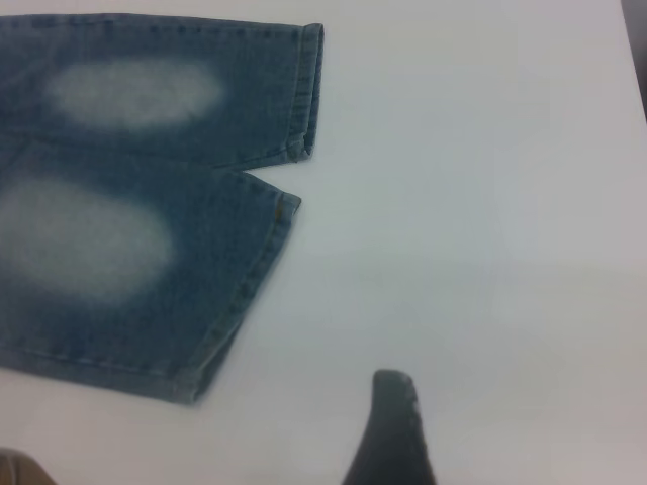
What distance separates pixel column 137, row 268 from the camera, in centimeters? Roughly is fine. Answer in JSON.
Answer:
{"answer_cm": 49}
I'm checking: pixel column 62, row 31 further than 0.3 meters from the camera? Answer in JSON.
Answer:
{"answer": true}
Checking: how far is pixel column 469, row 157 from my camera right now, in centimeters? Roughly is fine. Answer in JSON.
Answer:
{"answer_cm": 53}
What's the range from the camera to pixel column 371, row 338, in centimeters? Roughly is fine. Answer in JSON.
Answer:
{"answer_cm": 45}
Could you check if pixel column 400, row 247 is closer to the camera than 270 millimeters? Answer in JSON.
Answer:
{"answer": false}
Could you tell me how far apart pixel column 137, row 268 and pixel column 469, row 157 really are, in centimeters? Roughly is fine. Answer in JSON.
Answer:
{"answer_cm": 29}
